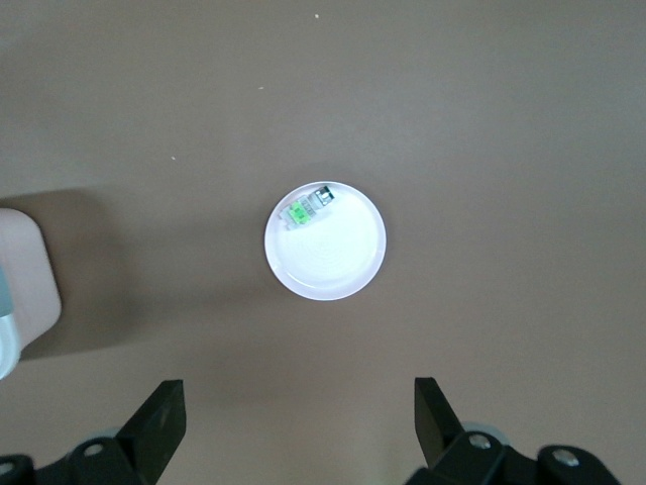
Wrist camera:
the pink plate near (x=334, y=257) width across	0.187 meters.
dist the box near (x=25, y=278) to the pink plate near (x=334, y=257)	0.434 meters.
